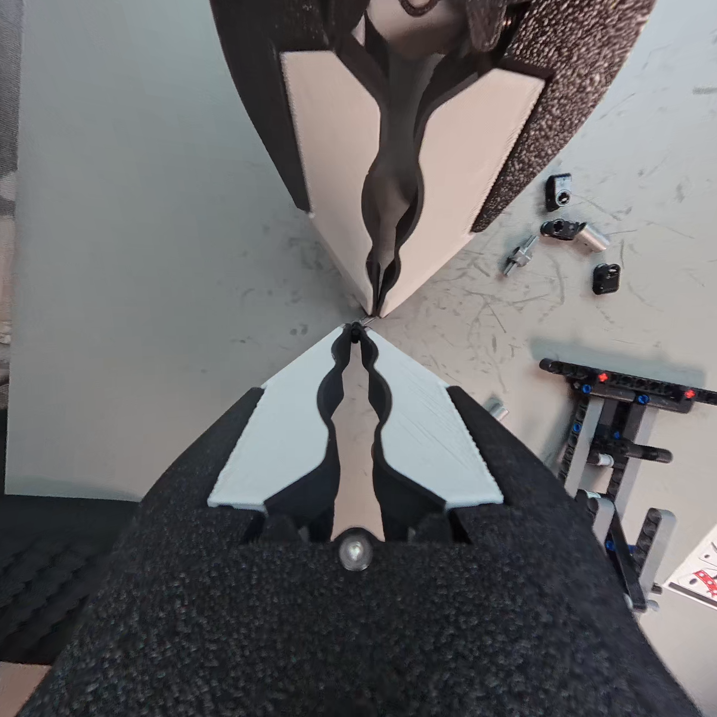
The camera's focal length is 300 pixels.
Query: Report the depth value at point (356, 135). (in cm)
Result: Approximately 8.3 cm.
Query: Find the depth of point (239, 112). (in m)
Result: Depth: 0.141 m.
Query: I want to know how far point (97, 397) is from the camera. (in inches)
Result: About 7.0 in from the camera.
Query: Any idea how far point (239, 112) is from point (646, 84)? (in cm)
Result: Close to 18.8 cm.
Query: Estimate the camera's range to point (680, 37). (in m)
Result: Point (680, 37) sits about 0.133 m away.
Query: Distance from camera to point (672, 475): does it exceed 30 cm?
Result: no
